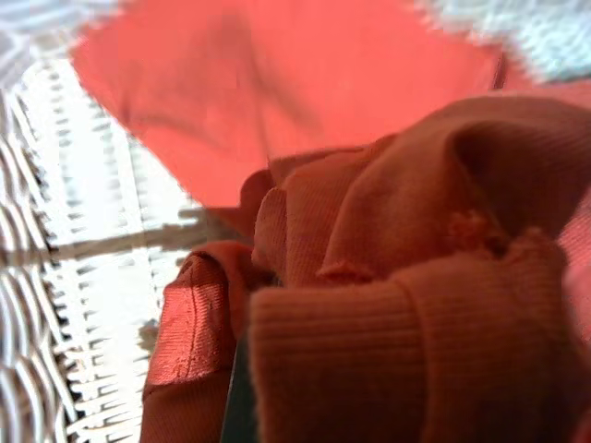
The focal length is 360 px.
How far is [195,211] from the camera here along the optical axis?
0.13 meters

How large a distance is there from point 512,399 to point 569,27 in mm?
199

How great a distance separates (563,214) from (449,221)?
0.98 inches

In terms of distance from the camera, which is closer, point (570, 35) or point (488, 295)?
point (488, 295)

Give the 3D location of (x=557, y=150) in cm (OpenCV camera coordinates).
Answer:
(5.5, -1.5, 7.4)

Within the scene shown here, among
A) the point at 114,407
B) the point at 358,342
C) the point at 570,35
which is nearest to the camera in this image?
the point at 358,342

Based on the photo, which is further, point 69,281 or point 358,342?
point 69,281

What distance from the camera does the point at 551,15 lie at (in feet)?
0.57

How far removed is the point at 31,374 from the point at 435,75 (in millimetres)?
219

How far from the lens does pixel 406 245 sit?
0.08 meters

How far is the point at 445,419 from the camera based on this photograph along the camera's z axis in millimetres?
59

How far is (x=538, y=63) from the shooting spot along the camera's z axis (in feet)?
0.57

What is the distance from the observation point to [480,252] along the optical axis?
0.07 metres

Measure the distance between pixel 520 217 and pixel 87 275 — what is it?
4.98 inches

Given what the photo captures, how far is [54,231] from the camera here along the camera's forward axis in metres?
0.12

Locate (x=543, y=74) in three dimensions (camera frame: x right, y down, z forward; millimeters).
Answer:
(121, -73, 172)

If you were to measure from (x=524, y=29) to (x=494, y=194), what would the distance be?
0.480 feet

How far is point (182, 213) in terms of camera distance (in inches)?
5.12

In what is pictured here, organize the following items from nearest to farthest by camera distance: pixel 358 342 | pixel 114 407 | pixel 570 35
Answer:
pixel 358 342, pixel 114 407, pixel 570 35

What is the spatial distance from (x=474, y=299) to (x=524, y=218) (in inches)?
1.03

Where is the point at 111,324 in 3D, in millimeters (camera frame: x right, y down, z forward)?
(-60, 33, 119)

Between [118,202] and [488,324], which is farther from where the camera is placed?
[118,202]

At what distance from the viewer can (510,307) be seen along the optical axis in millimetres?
63
